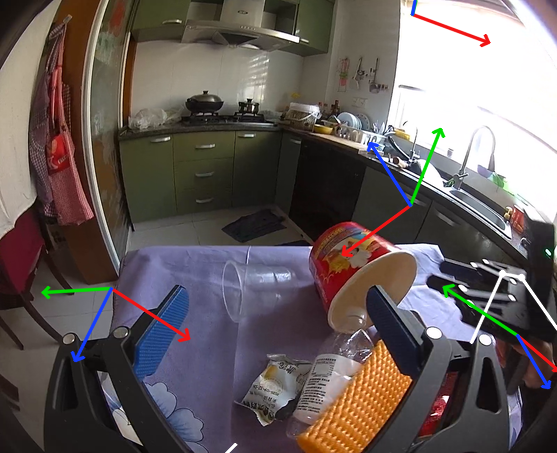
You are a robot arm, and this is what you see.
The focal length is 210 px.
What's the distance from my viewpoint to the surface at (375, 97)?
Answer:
1.38 m
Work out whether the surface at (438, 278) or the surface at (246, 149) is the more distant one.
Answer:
the surface at (246, 149)
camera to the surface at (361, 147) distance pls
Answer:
1.12 m
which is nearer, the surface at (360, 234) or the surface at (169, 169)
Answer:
the surface at (360, 234)
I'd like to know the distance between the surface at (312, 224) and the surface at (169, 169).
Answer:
1.13 m
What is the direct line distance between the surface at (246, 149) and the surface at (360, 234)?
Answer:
1.52 m
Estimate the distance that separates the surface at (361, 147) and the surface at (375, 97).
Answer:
0.72 m
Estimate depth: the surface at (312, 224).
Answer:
1.55 m
